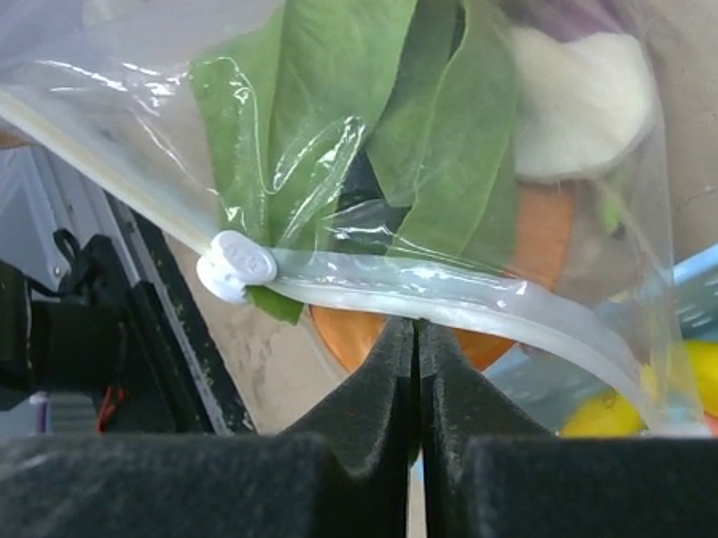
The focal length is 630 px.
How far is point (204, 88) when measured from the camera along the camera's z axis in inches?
6.73

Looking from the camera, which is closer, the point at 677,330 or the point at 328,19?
the point at 328,19

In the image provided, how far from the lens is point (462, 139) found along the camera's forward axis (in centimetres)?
16.6

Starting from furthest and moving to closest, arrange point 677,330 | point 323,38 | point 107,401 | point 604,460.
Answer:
point 107,401 → point 677,330 → point 323,38 → point 604,460

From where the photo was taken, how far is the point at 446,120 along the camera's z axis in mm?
166

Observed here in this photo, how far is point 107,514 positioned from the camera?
0.034 metres

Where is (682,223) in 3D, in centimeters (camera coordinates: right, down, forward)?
(14.0, -2.0, 25.7)

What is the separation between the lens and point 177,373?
1.472 feet

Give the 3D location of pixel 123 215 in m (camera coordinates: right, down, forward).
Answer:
(-0.196, -0.045, 0.542)

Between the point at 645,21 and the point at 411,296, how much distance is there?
224 millimetres

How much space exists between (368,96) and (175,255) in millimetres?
347

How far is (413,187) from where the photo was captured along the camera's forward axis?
158 millimetres

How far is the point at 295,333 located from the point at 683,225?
23.0 centimetres

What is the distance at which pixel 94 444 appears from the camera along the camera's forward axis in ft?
0.120

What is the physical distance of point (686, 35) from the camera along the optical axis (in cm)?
26.8

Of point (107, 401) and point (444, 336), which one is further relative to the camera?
point (107, 401)

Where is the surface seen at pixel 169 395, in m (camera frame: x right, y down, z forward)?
(-0.129, 0.087, 0.443)

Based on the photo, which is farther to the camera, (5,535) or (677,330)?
(677,330)

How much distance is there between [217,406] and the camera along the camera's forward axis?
1.404 feet

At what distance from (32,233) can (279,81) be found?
1.753 feet

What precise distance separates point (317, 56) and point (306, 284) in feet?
0.220

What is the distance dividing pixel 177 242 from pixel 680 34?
36.4 centimetres

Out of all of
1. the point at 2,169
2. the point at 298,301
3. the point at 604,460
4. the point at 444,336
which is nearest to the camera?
the point at 604,460
